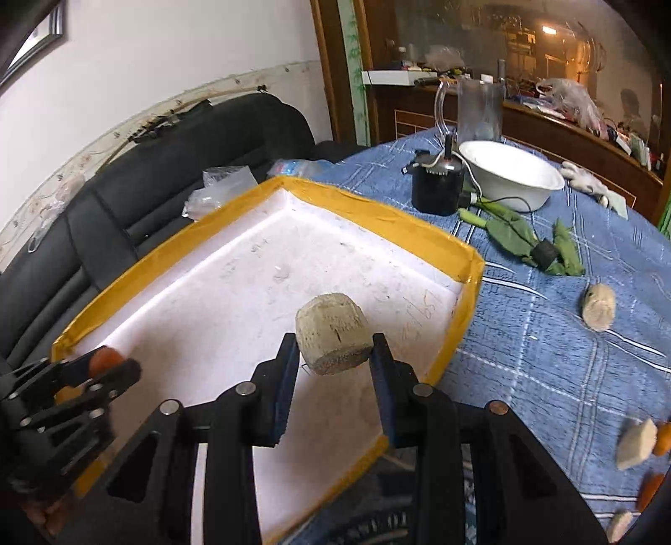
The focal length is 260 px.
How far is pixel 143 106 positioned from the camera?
653 millimetres

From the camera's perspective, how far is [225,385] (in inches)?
6.07

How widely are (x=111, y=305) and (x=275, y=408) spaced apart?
217 mm

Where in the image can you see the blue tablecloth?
[566, 356]

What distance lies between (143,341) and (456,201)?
0.34 m

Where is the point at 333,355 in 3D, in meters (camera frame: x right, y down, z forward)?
(0.001, 0.032, 0.102)

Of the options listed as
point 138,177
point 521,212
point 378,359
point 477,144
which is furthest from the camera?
point 138,177

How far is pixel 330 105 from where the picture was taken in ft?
3.56

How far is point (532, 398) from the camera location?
4.63 inches

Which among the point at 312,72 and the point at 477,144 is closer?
the point at 477,144

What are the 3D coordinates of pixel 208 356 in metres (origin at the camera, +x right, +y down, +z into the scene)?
(-0.092, 0.060, 0.170)

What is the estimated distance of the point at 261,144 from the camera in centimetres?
90.9

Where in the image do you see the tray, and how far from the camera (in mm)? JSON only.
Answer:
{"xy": [235, 294], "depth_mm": 210}

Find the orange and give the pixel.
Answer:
(105,359)

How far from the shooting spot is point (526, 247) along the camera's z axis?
186mm

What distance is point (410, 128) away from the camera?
0.86 m

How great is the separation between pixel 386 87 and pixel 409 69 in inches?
5.07

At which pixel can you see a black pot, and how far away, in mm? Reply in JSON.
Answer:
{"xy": [438, 185], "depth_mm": 236}

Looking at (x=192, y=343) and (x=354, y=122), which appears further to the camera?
(x=354, y=122)

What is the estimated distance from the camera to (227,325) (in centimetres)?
18.9

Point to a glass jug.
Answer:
(478,113)

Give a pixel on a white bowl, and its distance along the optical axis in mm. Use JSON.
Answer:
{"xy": [510, 172], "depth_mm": 278}

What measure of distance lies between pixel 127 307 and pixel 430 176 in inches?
12.87
